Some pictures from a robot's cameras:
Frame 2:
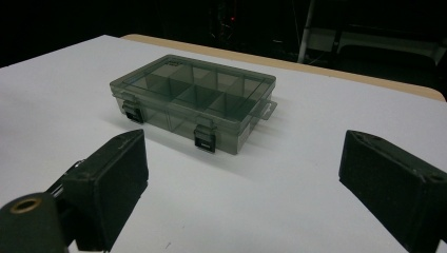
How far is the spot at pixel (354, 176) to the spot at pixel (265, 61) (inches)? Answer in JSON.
{"result_in": 19.5}
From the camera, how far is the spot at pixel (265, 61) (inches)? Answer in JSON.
{"result_in": 21.5}
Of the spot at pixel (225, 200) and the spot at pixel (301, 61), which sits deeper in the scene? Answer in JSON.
{"result": "spot at pixel (301, 61)"}
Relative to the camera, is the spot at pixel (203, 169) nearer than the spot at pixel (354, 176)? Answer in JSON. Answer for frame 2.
{"result": false}
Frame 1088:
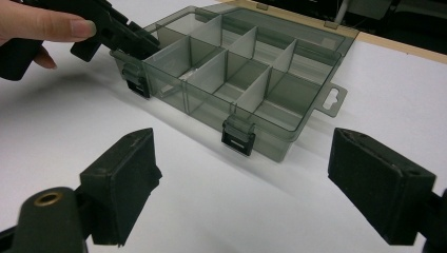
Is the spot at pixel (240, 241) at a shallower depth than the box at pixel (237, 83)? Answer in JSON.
{"result": true}
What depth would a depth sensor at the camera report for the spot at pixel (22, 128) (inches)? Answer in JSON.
{"result_in": 8.0}
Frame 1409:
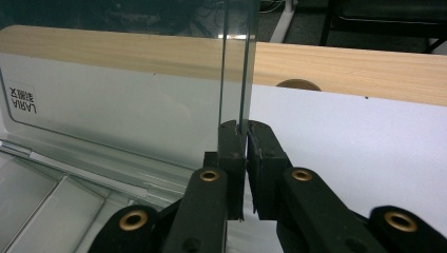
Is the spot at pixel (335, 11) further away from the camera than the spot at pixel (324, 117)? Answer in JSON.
{"result": true}
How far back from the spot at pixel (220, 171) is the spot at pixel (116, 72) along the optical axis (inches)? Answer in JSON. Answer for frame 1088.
{"result_in": 3.2}
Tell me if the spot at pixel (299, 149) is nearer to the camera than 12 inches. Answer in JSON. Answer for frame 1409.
{"result": true}
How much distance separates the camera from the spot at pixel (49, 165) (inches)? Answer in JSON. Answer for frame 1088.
{"result_in": 7.1}
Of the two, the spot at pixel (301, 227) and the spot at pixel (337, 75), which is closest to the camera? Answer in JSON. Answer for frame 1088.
{"result": "spot at pixel (301, 227)"}
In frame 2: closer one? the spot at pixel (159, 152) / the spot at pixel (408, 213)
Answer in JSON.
{"result": "spot at pixel (408, 213)"}
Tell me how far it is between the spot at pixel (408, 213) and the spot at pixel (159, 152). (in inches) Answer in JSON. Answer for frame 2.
{"result_in": 9.9}
